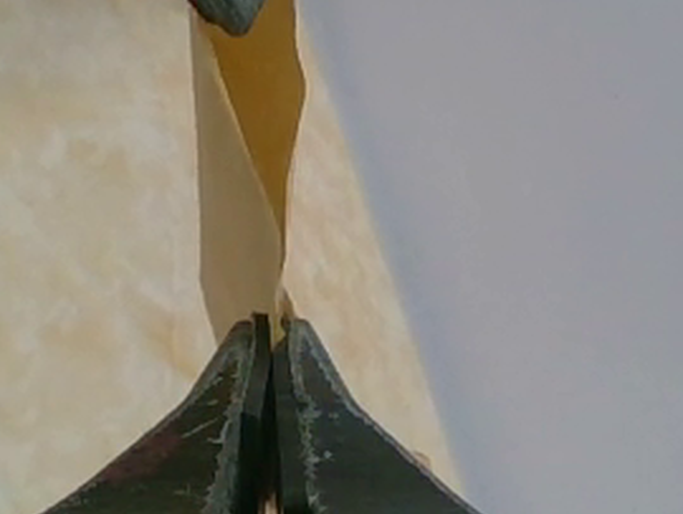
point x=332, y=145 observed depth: 69.3 cm.
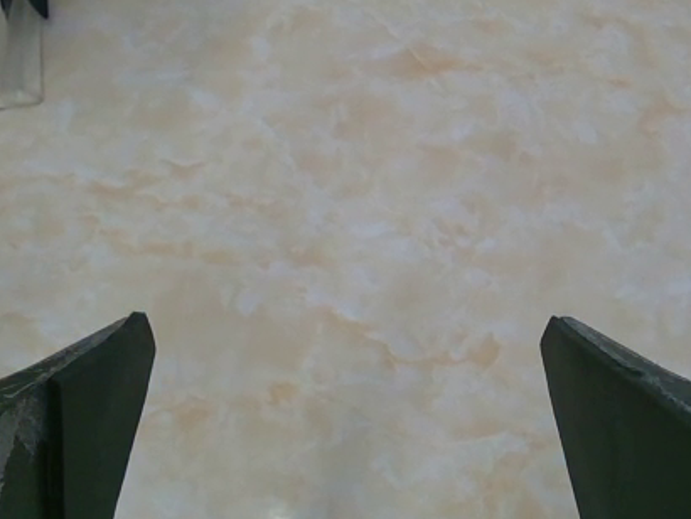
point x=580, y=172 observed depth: 41.1 cm.
